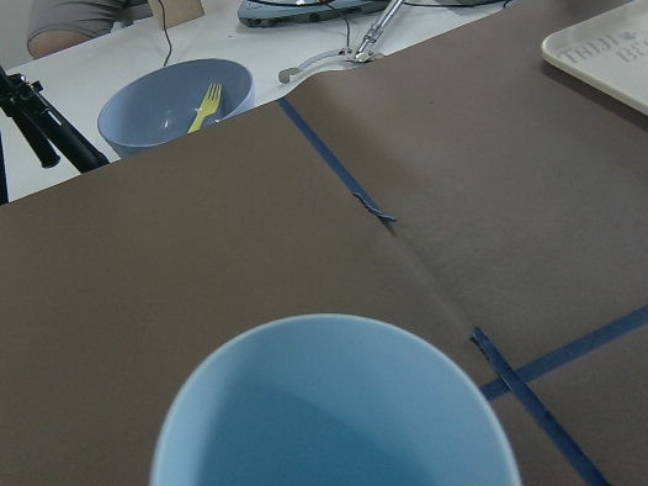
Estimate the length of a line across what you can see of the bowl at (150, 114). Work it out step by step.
True size ≈ 19.4 cm
Opposite edges: (99, 130), (249, 71)
Apparent size = √((249 - 99)² + (130 - 71)²) = 161 px
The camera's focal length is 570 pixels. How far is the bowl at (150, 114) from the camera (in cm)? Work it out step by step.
Distance = focal length × true size / apparent size = 570 × 19.4 / 161 = 68.7 cm
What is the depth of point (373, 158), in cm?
51.5
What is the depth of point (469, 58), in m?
0.605
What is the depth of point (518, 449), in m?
0.305
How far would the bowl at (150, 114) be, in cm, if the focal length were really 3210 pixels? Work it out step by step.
Distance = focal length × true size / apparent size = 3210 × 19.4 / 161 = 386.8 cm
